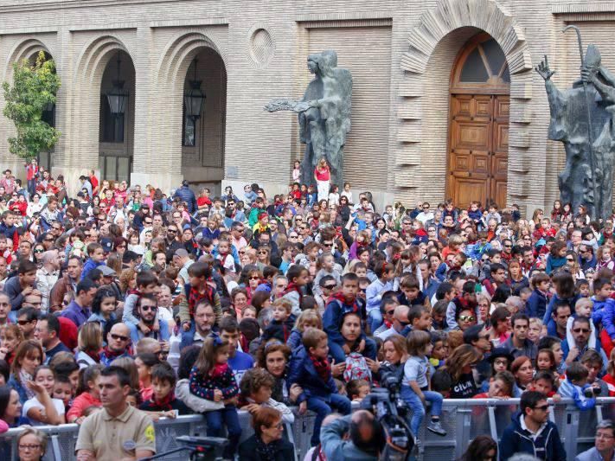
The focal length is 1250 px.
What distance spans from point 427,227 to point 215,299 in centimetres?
960

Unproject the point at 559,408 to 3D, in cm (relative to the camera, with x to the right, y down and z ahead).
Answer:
(191, 135, 949)

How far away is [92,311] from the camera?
36.3 feet

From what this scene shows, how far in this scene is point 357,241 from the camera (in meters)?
17.9

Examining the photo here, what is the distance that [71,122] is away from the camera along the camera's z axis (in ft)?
120

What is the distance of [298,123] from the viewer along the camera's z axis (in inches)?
1144

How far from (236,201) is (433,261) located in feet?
34.6

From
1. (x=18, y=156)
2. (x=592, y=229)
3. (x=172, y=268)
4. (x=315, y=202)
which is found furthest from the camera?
(x=18, y=156)

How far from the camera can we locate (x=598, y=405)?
960 cm

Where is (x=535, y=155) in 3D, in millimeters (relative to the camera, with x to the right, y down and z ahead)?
(4540, -1496, 24833)

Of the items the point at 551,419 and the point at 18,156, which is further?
the point at 18,156

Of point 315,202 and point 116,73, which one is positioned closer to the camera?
point 315,202

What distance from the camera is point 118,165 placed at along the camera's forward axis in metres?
39.2

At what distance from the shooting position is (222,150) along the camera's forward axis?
38.7m

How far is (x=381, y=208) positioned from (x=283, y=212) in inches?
225

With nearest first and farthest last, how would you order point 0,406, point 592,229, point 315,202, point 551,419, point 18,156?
point 0,406 → point 551,419 → point 592,229 → point 315,202 → point 18,156

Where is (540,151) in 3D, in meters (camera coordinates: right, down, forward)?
(4.61, -1.56, 24.74)

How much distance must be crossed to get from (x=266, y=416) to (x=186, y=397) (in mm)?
572

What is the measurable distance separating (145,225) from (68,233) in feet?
8.78

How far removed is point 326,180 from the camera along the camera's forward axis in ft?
89.2

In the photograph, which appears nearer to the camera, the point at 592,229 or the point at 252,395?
the point at 252,395

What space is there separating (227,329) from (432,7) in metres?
18.1

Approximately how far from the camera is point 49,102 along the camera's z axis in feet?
119
